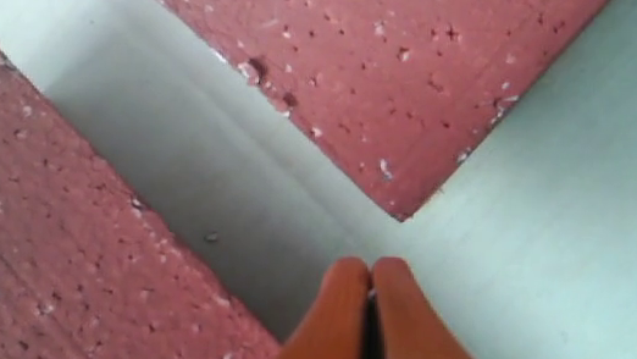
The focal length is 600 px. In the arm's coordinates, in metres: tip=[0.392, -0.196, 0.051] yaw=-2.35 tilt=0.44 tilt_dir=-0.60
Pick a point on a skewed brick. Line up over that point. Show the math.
Skewed brick: pixel (73, 297)
Spot straight below the gripper: (383, 268)
Offset right in the picture: about -0.066 m
Offset up in the picture: about -0.002 m
Picture right, in the arm's axes = (cos(yaw), sin(yaw)) = (cos(-2.35), sin(-2.35)) = (-0.703, -0.711)
Picture up, in the arm's axes = (-sin(yaw), cos(yaw)) = (0.711, -0.703)
Move = offset right * picture right + offset up * picture up = -0.066 * (-0.703, -0.711) + (-0.002) * (0.711, -0.703) = (0.045, 0.048) m
Target = tip + move = (0.392, -0.196) + (0.045, 0.048) = (0.437, -0.148) m
Length of the move = sqrt(0.045^2 + 0.048^2) = 0.066 m
Lined up to begin with (within 0.02 m)? 0.066 >= 0.02, so no
